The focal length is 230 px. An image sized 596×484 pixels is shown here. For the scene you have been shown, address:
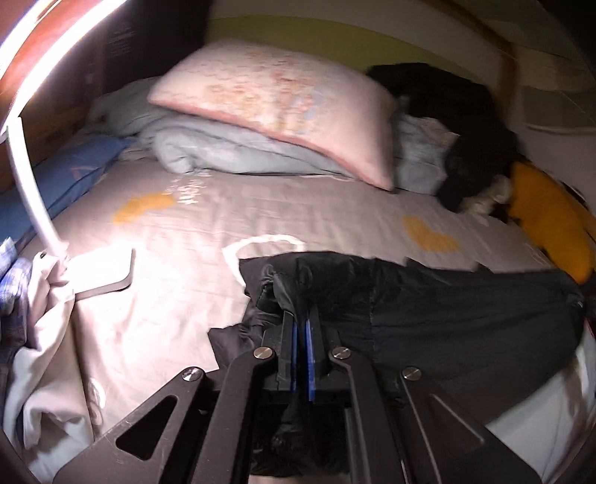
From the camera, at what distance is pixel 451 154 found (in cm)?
50.2

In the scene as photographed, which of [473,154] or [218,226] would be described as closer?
[218,226]

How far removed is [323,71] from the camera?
458mm

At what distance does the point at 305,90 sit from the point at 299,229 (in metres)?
0.352

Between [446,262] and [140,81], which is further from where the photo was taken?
[140,81]

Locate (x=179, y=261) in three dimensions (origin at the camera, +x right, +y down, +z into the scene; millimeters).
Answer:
(-163, 19, 287)

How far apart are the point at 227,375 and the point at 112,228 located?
1.361ft

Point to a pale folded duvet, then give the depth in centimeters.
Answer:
(224,153), 50.7 centimeters

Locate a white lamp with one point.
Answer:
[30,175]

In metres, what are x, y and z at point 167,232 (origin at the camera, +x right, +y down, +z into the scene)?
(-0.213, -0.027, 0.333)

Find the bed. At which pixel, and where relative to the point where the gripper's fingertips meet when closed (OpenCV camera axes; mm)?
(298, 209), offset (3, -110, 307)

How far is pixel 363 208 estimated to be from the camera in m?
0.465

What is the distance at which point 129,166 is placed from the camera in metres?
0.538

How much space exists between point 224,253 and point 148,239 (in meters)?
0.135

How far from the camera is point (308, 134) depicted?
495 millimetres

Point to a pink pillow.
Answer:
(283, 104)

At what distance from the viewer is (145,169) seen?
1.698ft

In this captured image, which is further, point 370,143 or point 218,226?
point 370,143

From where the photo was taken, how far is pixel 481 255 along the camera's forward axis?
38.6 centimetres

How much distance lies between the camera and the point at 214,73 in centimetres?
40.9

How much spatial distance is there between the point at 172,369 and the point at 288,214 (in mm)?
321
